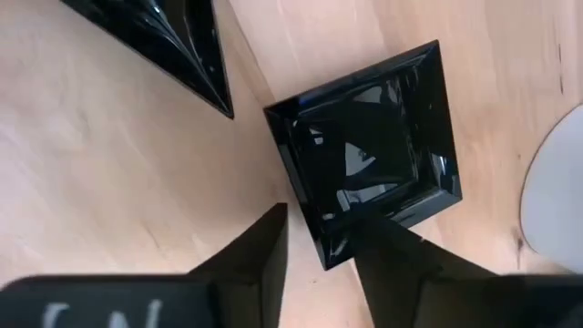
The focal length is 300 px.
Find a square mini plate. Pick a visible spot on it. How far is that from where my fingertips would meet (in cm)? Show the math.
Where the fingertips would meet: pixel (321, 218), depth ~ 11.0 cm
Square mini plate: pixel (363, 136), depth ~ 10.7 cm
Ahead = object depth - fingertip depth = 10.7 - 11.0 = -0.3 cm
Right of the fingertips ~ 1.5 cm
Down from the fingertips ~ -3.0 cm
Straight-line distance = sqrt(ahead**2 + right**2 + down**2) = sqrt((-0.3)**2 + 1.5**2 + (-3.0)**2) = 3.4 cm
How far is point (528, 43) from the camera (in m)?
0.129
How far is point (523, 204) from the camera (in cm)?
14.9
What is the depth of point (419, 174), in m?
0.118
